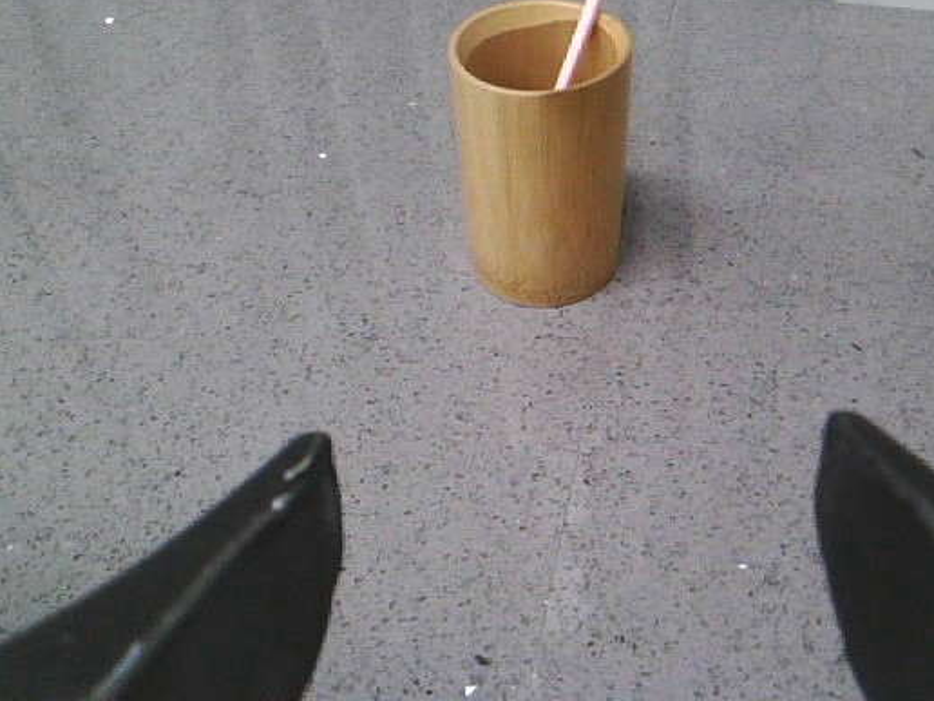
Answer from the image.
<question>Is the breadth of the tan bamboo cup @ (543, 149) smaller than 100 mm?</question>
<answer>Yes</answer>
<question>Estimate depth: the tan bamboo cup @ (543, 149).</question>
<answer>37.7 cm</answer>
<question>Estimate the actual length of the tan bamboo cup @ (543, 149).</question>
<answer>14.6 cm</answer>
